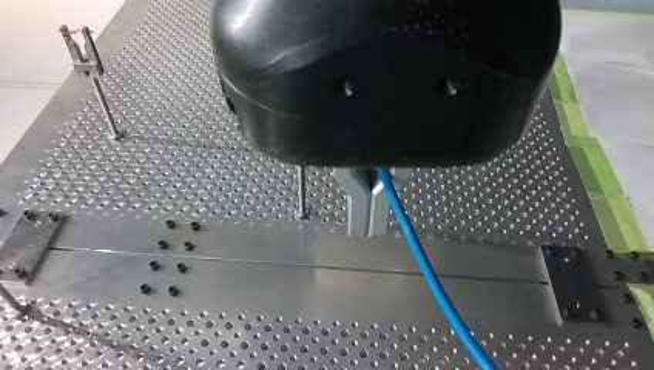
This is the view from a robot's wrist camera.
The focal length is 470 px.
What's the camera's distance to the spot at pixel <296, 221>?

The camera sees the spot at pixel <296, 221> at a depth of 23.0 in.

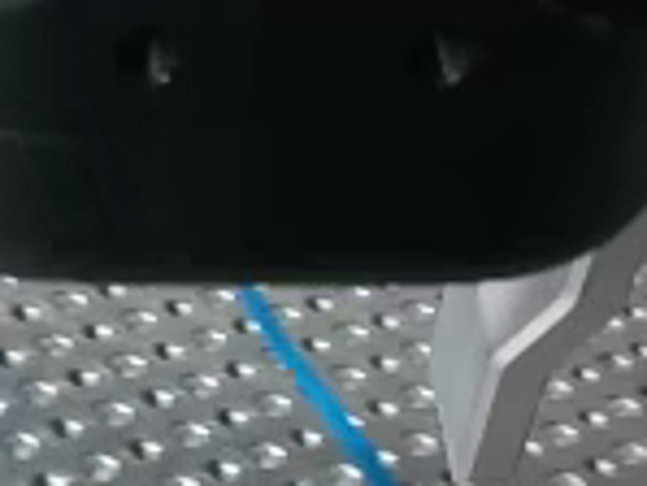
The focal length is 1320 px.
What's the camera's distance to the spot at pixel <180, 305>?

The camera sees the spot at pixel <180, 305> at a depth of 14.6 in.

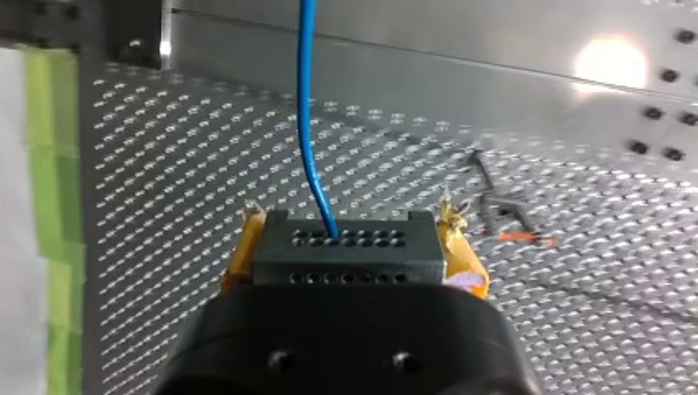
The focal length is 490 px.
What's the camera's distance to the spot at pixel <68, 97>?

The camera sees the spot at pixel <68, 97> at a depth of 17.8 in.

